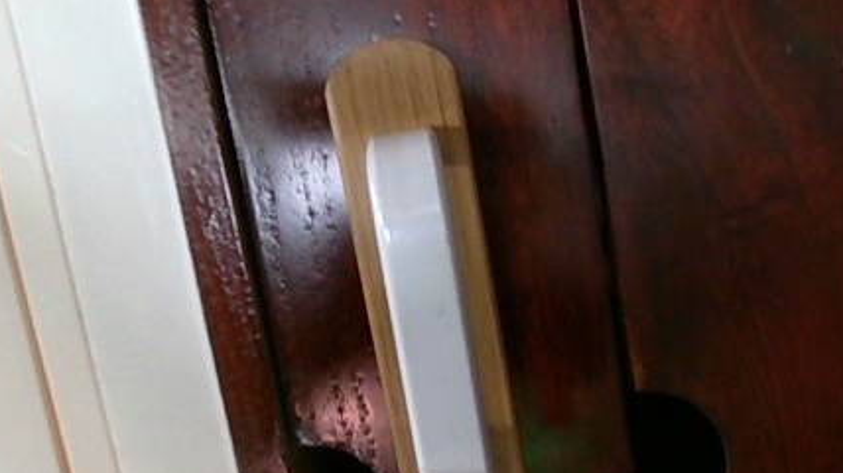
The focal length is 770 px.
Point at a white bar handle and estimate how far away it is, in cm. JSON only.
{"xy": [442, 414], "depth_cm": 14.5}
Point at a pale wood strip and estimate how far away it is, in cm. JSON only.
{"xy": [394, 99], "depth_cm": 16.5}
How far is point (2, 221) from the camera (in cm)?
17.2
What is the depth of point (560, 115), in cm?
16.8
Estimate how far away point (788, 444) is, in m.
0.180
